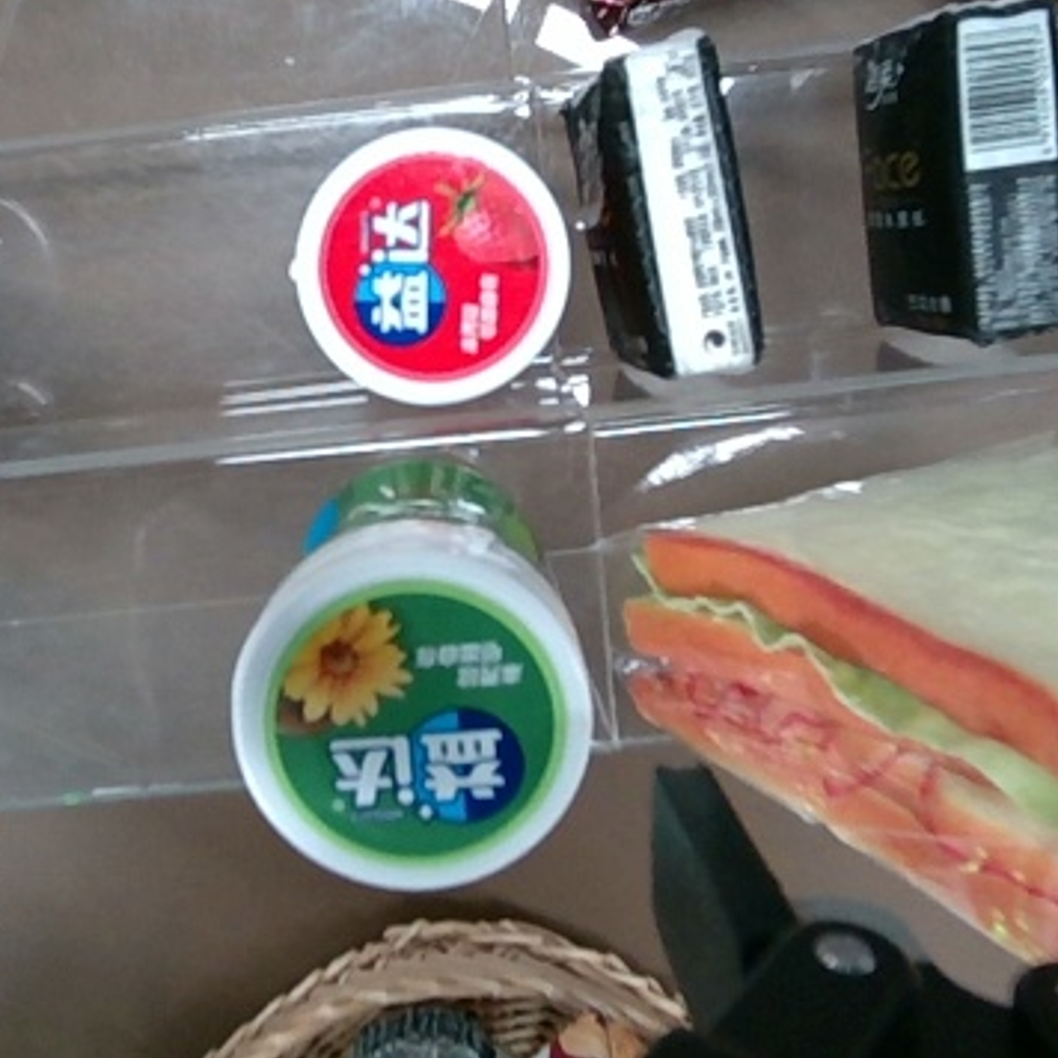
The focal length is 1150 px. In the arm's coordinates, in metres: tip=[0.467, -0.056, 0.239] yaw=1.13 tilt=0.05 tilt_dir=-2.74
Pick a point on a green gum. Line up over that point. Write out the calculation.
Green gum: at (411, 702)
Where the gripper would land: (340, 724)
Offset right in the picture ≈ 0.011 m
Offset up in the picture ≈ 0.003 m
Picture right, in the arm's axes = (cos(yaw), sin(yaw)) = (cos(1.13), sin(1.13)) = (0.427, 0.904)
Picture up, in the arm's axes = (-sin(yaw), cos(yaw)) = (-0.904, 0.427)
Move = offset right × picture right + offset up × picture up = 0.011 × (0.427, 0.904) + 0.003 × (-0.904, 0.427) = (0.002, 0.011) m
Target = tip + move = (0.467, -0.056) + (0.002, 0.011) = (0.469, -0.045) m
Length of the move = √(0.002² + 0.011²) = 0.011 m
Already lined up (within 0.02 m)? 0.011 < 0.02, so yes
